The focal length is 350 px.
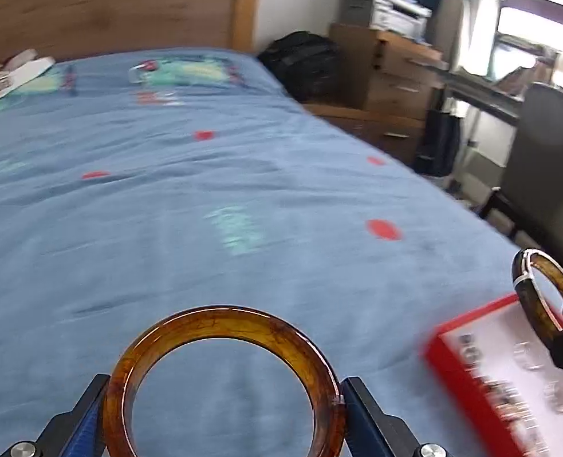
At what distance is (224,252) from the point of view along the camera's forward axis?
0.356m

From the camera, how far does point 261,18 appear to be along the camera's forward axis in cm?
152.0

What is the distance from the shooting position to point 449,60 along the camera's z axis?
5.486ft

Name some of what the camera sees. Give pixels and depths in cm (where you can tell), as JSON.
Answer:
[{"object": "dark bangle", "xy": [532, 298]}, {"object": "red-rimmed jewellery box", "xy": [468, 320], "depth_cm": 30.9}, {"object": "wooden headboard", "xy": [83, 18], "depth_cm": 111.7}, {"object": "blue bed cover", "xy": [163, 241], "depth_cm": 35.3}]

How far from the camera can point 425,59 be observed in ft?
5.092

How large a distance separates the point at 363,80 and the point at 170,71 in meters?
0.942

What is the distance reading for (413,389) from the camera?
252 mm

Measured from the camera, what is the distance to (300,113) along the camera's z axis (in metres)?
1.005

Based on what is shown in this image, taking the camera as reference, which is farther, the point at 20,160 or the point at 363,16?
the point at 363,16

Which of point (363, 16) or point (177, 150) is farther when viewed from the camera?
point (363, 16)

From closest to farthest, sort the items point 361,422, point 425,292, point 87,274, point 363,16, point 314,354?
1. point 361,422
2. point 314,354
3. point 87,274
4. point 425,292
5. point 363,16

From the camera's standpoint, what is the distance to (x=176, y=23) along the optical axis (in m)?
1.323

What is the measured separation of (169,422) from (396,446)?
0.170 m

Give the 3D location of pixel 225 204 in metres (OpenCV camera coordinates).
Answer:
(-0.070, -0.031, 0.444)

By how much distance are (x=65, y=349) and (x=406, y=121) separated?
6.182 ft

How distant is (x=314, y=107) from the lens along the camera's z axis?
151.2 centimetres

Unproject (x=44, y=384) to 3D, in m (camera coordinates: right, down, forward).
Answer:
(-0.164, 0.104, 0.187)

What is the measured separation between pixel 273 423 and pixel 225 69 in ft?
3.924
